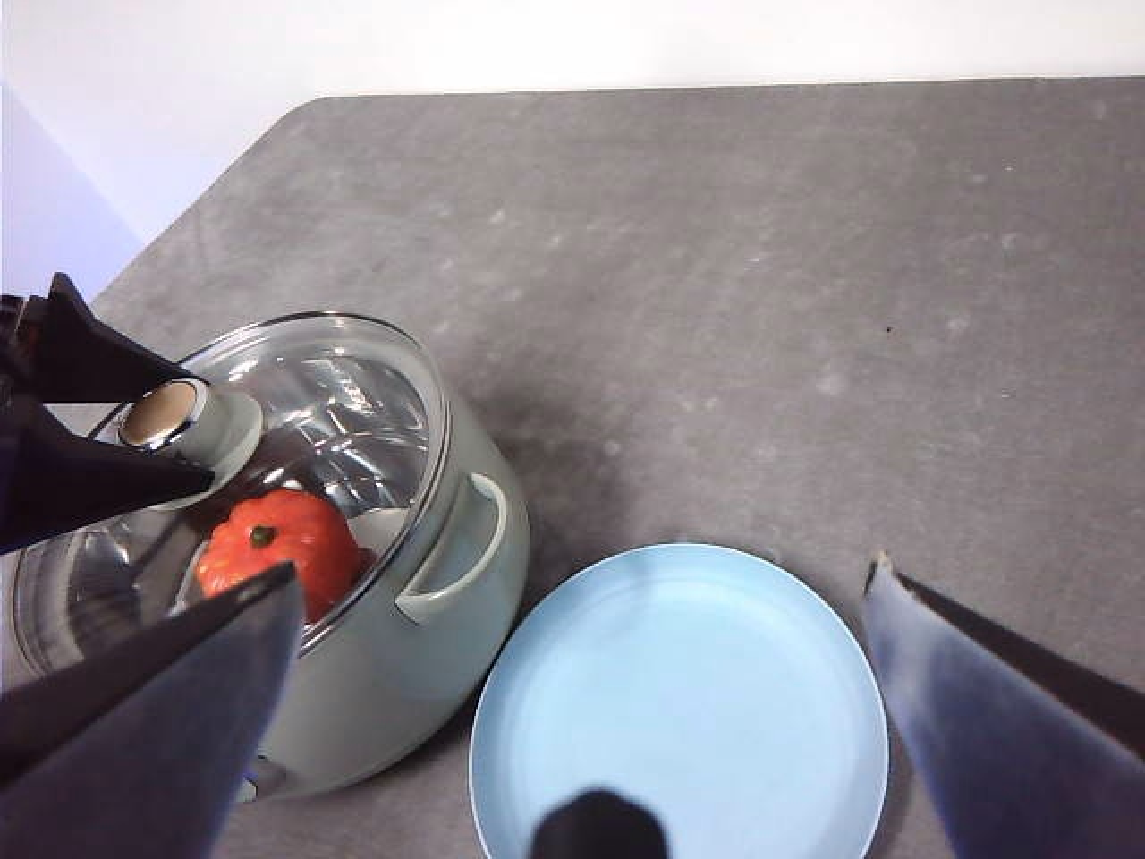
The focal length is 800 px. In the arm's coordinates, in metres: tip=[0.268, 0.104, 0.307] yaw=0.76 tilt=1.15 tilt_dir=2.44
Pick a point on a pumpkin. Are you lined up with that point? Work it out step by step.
Pumpkin: at (278, 543)
Spot straight below the gripper: below the image
Error right in the image: about -0.205 m
Error up in the image: about 0.169 m
Image right, in the arm's axes = (cos(yaw), sin(yaw)) = (cos(0.76), sin(0.76)) = (0.725, 0.689)
Image up, in the arm's axes = (-sin(yaw), cos(yaw)) = (-0.689, 0.725)
Move = error right * image right + error up * image up = -0.205 * (0.725, 0.689) + 0.169 * (-0.689, 0.725) = (-0.265, -0.019) m
New position = tip + move = (0.268, 0.104) + (-0.265, -0.019) = (0.003, 0.085) m
Distance to move = sqrt((-0.265)^2 + (-0.019)^2) = 0.266 m
Lined up (within 0.02 m)? 0.266 >= 0.02, so no
